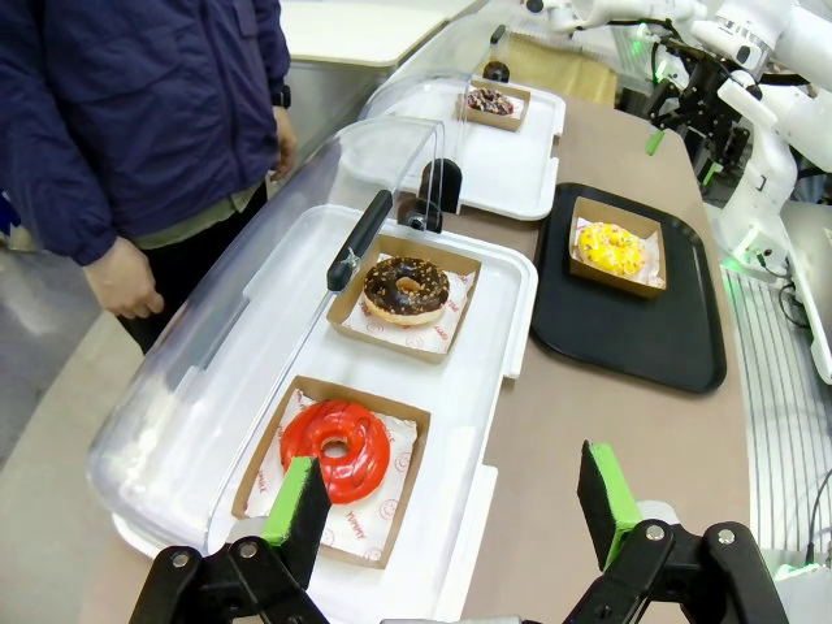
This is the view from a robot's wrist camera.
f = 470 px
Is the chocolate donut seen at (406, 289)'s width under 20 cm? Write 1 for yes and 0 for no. 1
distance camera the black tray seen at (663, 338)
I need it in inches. 20.7 in
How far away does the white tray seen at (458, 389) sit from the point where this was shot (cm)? 46.0 cm
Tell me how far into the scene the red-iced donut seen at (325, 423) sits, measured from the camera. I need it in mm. 387 mm
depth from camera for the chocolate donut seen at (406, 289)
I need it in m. 0.508 m
